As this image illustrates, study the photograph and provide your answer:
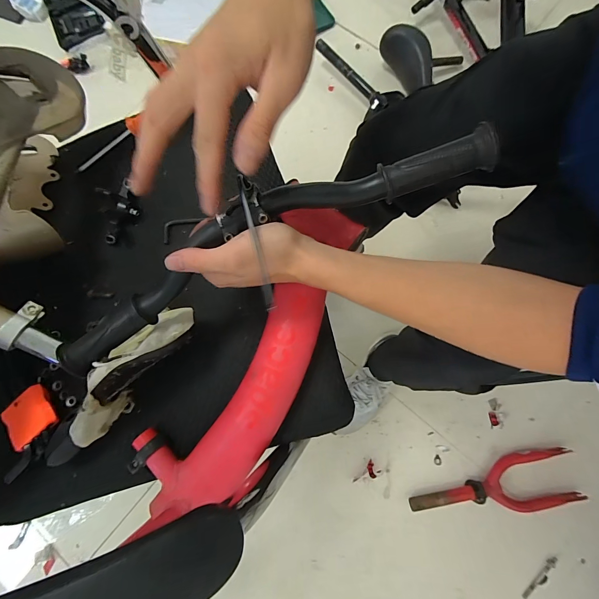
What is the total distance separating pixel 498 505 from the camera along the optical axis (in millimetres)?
712

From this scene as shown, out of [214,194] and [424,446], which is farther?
[424,446]

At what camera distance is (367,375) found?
2.271ft

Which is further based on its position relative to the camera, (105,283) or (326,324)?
(105,283)

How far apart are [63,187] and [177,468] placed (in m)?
0.39

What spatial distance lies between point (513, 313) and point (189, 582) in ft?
0.88

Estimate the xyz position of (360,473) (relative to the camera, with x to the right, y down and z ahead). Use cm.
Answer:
(14.5, 41.4, 75.1)

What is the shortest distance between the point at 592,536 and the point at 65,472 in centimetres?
104.4

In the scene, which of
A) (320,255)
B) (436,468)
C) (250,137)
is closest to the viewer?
(250,137)

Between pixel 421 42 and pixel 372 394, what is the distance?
958mm

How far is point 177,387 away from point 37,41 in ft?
3.98

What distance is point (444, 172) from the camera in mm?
253

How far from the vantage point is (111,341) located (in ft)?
0.95

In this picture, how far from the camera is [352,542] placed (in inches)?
28.73

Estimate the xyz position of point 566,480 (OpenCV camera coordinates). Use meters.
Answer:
(0.623, 0.423, 0.739)

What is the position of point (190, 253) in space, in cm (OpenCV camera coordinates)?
(-8.8, -3.7, 25.5)

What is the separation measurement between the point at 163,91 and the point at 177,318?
0.20m

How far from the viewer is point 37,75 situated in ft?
1.16

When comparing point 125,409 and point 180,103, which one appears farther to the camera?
point 125,409

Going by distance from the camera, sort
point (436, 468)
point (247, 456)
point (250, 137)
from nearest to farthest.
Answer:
point (250, 137) < point (247, 456) < point (436, 468)

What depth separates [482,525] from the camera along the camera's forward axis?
71.2 cm

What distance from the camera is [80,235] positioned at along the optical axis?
0.40m

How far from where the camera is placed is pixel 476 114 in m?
0.33
